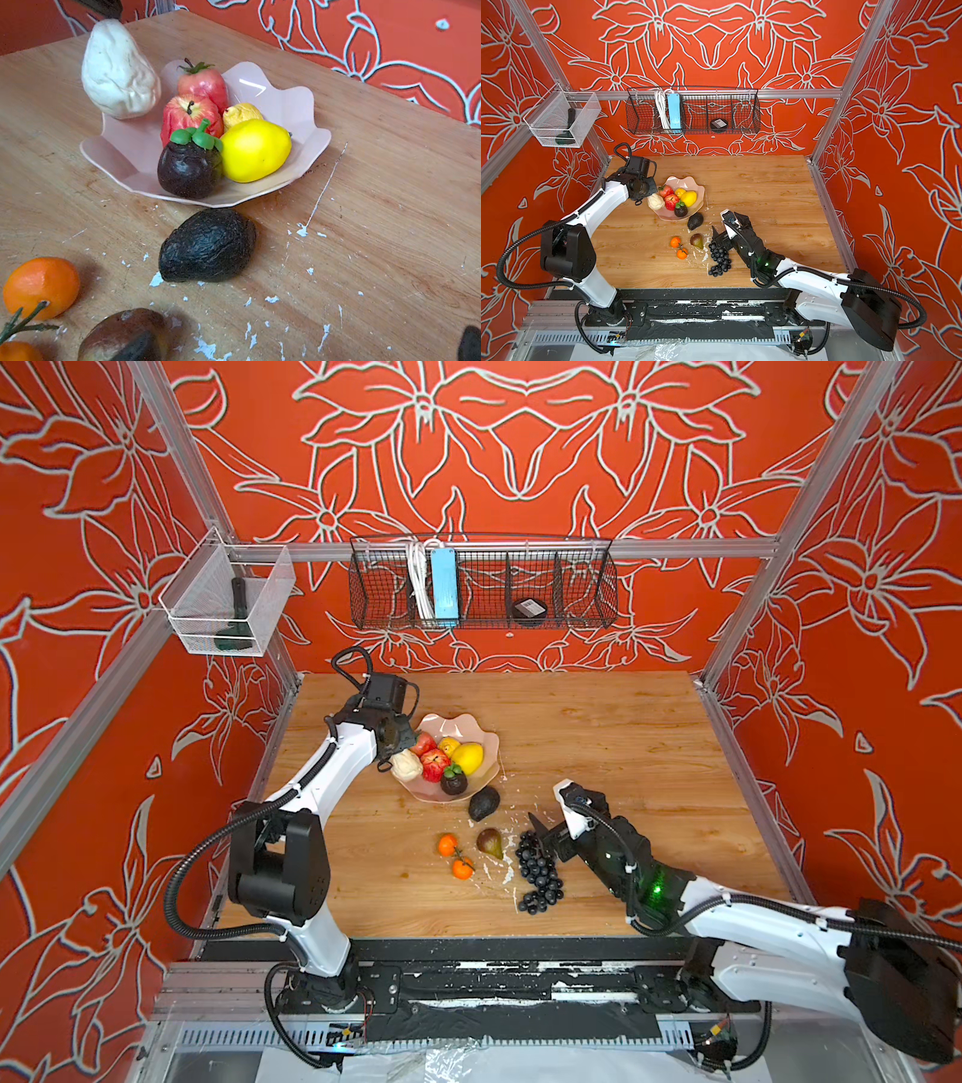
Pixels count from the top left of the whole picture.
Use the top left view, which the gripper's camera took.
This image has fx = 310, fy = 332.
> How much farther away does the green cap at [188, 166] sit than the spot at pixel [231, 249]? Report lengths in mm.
42 mm
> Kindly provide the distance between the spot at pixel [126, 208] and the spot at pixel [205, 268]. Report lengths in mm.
137 mm
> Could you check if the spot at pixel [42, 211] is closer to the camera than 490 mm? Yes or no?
Yes
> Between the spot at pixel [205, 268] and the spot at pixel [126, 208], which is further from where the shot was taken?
The spot at pixel [126, 208]
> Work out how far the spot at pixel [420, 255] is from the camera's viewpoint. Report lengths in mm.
298 mm
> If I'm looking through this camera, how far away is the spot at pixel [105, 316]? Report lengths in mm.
284 mm
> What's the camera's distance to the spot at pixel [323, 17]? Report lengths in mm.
563 mm
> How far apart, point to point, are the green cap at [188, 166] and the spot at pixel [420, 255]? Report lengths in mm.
252 mm
